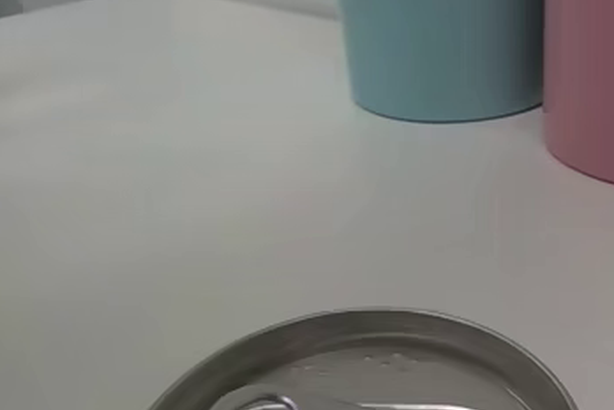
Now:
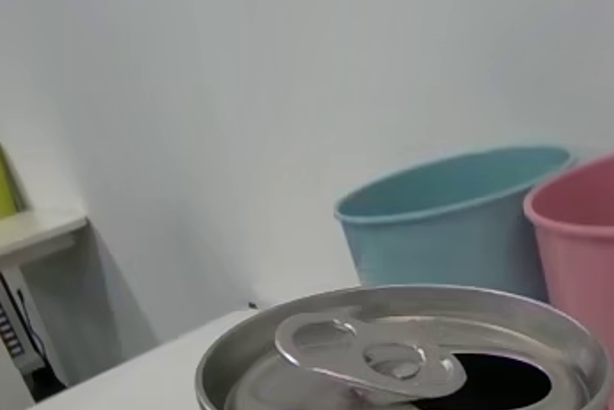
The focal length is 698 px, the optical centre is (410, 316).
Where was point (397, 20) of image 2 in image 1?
out of view
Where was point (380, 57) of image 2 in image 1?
out of view
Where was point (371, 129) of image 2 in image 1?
out of view
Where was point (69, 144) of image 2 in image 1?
out of view
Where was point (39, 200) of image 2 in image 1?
out of view
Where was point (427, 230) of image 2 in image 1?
out of view
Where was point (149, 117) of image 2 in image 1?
out of view
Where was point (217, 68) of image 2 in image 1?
out of view
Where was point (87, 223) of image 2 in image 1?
out of view
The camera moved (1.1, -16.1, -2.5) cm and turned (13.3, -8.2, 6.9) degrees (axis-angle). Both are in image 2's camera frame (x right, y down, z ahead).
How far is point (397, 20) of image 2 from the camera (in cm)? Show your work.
Match in image 1: out of view, so can't triangulate
Estimated depth ≈ 57.5 cm
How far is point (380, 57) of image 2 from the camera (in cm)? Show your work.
Match in image 1: out of view, so can't triangulate
Estimated depth ≈ 60.9 cm
